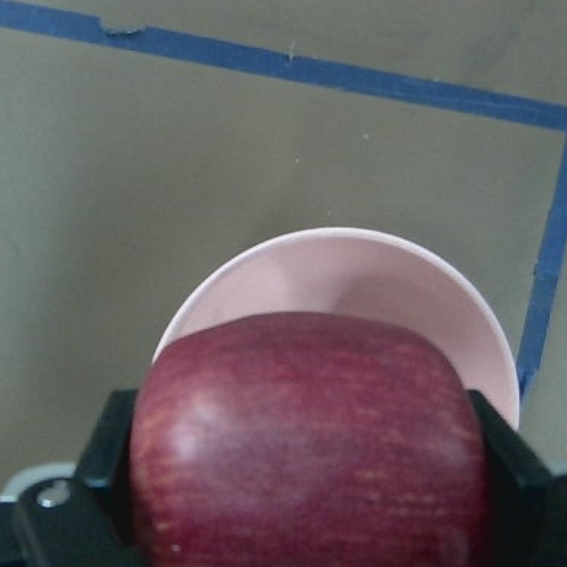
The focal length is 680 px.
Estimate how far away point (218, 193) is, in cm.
25.6
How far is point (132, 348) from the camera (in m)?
0.260
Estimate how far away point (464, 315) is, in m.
0.219
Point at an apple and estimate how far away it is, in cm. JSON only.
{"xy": [309, 474], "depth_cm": 12.3}
